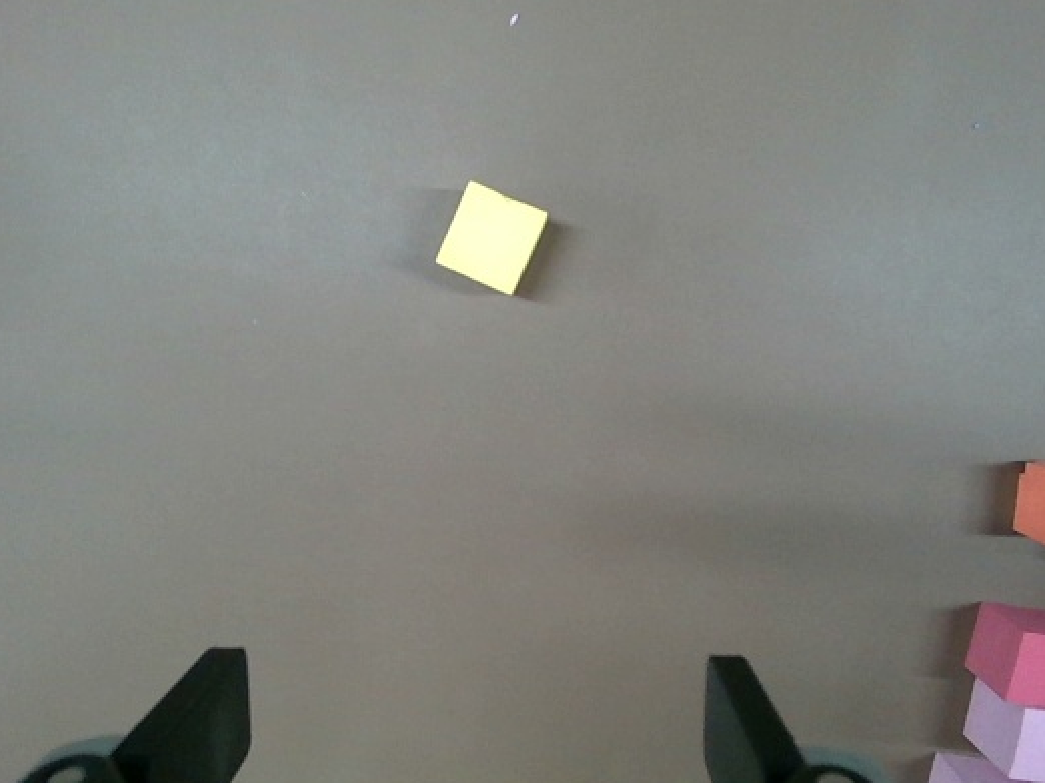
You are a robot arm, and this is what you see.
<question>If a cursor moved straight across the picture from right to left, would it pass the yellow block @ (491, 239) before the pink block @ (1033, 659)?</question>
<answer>No.</answer>
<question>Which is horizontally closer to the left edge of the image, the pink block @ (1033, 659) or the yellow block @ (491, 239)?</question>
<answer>The yellow block.</answer>
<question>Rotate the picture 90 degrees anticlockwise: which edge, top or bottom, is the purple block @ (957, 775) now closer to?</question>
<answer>Top.</answer>
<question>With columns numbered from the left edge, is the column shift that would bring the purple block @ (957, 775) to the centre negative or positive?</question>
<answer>Negative.</answer>
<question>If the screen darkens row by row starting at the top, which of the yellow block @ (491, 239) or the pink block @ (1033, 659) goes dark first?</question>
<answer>The yellow block.</answer>
